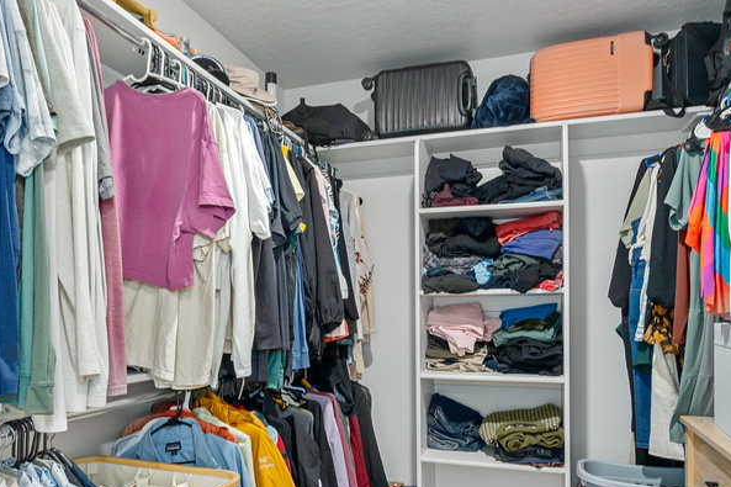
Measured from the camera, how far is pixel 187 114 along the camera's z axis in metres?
1.56

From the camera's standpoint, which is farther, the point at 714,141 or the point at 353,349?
the point at 353,349

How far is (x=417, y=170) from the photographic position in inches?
115

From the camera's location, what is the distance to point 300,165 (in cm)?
238

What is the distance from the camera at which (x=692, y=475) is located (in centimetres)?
202

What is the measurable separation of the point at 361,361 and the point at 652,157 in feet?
5.29

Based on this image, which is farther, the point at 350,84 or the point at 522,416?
the point at 350,84

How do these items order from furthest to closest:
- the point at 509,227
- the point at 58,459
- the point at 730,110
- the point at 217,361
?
the point at 509,227 > the point at 730,110 > the point at 217,361 > the point at 58,459

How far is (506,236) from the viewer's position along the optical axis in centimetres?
293

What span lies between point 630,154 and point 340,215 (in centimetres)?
145

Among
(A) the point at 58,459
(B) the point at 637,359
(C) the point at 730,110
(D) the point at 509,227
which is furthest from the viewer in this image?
(D) the point at 509,227

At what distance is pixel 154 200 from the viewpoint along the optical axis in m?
1.51

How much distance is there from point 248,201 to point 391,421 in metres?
1.85

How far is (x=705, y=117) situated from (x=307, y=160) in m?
1.55

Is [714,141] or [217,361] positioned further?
[714,141]

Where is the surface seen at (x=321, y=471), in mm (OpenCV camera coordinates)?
(-167, 856, 2082)

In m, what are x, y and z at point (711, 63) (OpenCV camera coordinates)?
(1.36, -0.69, 2.53)

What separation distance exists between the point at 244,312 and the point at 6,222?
0.77m

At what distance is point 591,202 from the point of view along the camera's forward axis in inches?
120

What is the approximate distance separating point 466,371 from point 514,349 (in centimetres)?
25

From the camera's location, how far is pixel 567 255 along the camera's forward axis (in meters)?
2.70

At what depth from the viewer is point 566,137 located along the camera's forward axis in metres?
2.74

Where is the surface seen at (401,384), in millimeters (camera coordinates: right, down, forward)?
(192, 785, 3165)
